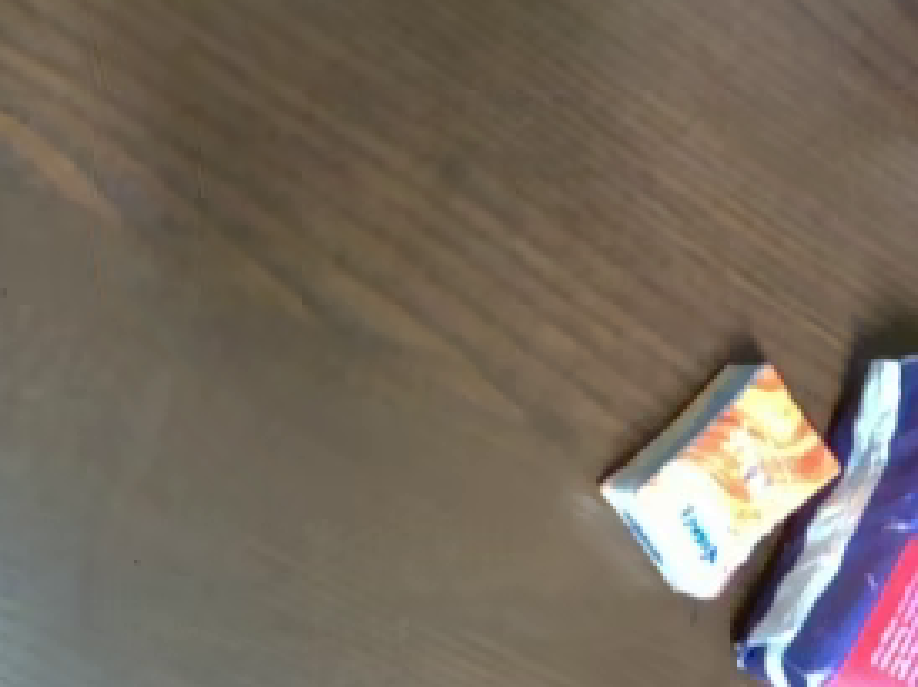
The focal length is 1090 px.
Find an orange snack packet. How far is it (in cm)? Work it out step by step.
Pixel: (738, 464)
Edge pixels: (647, 549), (798, 410)
Size in pixels = sqrt((798 - 647)^2 + (549 - 410)^2) = 205 px
Real size: about 7.3 cm
Distance = focal length * real size / size in pixels = 1090 * 7.3 / 205 = 38.8 cm
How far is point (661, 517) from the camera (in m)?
0.385
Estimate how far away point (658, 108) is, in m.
0.409
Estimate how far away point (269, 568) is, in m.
0.381
